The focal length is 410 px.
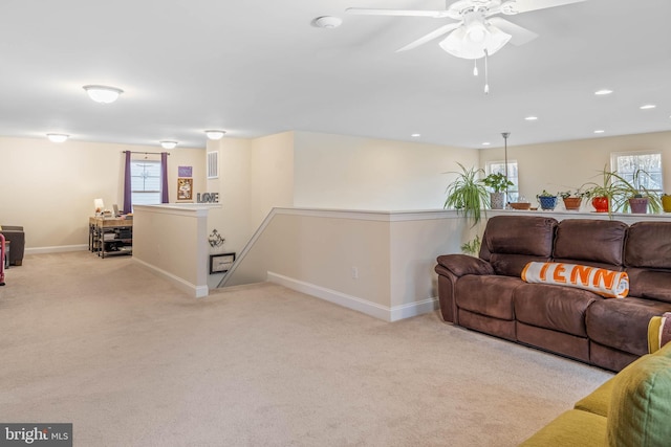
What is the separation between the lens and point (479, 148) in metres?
9.50

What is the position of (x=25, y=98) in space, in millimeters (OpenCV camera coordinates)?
(-3435, -1383, 4559)

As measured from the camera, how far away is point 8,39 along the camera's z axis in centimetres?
280

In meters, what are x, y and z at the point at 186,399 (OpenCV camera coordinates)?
(-0.91, 1.07, 2.50)

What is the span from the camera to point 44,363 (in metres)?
3.03

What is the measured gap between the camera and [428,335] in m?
3.66

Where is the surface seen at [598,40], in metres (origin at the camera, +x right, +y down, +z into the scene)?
(1.85, -1.29, 2.89)

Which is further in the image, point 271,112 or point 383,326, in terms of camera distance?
point 271,112

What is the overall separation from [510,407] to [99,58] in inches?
149

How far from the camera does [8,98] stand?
456 centimetres

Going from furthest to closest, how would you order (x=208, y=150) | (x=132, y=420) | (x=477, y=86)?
(x=208, y=150)
(x=477, y=86)
(x=132, y=420)

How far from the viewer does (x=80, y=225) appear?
8797mm

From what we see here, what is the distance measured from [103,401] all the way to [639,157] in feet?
29.0

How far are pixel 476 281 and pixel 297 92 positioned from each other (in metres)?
2.55

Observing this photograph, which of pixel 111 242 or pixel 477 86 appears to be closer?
pixel 477 86

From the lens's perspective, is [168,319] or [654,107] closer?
[168,319]

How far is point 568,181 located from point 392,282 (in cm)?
609

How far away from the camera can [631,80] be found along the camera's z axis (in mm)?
3916

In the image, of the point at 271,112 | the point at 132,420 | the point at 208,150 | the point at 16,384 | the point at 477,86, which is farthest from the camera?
the point at 208,150

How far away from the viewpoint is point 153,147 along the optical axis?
9.25m

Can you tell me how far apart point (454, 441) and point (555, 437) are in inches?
35.1

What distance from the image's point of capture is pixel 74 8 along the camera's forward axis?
7.77 feet

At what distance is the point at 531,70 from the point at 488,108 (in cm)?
158
